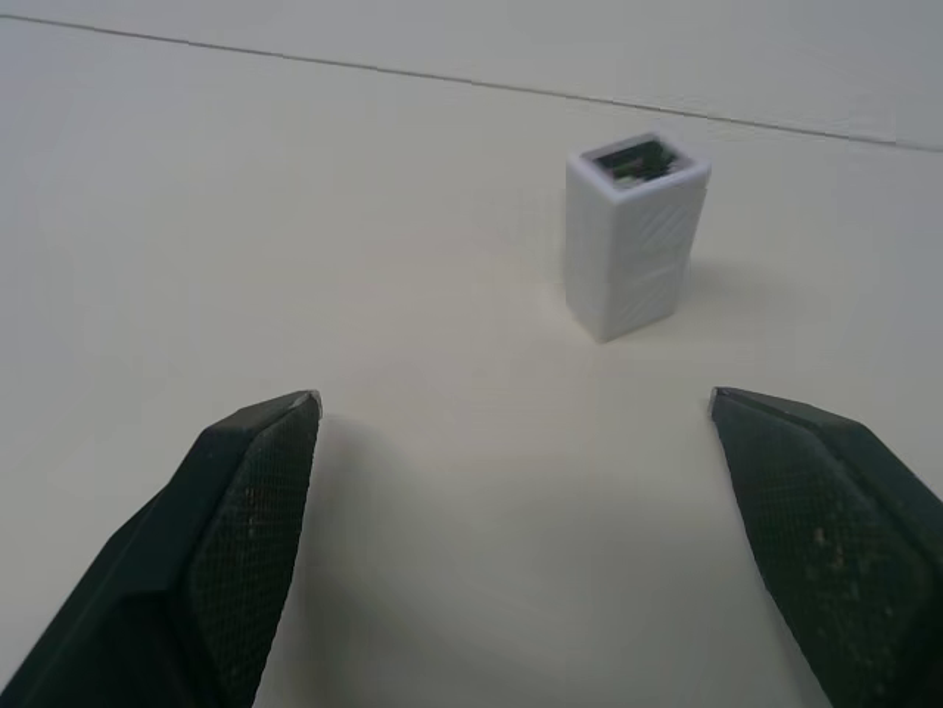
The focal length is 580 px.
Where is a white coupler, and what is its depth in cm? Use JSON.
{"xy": [634, 238], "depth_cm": 9.6}
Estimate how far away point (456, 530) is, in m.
0.094
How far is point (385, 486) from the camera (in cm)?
9.9
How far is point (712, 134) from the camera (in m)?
0.148
